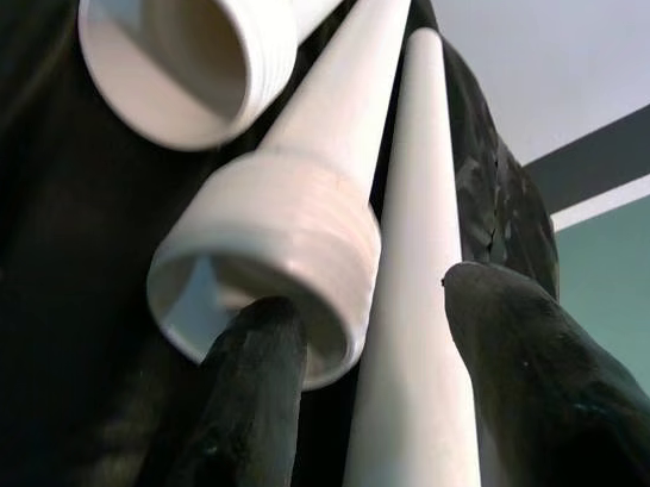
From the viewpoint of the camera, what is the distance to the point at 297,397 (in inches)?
3.54

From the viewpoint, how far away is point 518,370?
68 millimetres

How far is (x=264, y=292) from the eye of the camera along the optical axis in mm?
104

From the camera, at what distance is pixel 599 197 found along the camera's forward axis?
618 millimetres

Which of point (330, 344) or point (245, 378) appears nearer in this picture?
point (245, 378)

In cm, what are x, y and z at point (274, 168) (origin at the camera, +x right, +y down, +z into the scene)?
(-1.2, -1.8, 11.9)

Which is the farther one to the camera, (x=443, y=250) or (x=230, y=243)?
(x=443, y=250)

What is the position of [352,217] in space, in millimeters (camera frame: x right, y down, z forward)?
(7, -7, 123)

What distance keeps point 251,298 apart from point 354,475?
0.148 feet

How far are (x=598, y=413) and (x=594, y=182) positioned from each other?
25.26 inches

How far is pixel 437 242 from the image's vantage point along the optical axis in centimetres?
15.1

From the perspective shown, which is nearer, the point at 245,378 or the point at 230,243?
the point at 245,378

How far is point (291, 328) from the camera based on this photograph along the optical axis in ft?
0.304

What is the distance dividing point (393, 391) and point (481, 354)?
0.039 m

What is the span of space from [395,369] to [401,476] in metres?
0.024

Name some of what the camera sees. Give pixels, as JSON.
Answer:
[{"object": "outermost leg", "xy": [419, 320]}]

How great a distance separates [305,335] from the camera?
0.108 m

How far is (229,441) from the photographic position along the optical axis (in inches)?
2.44
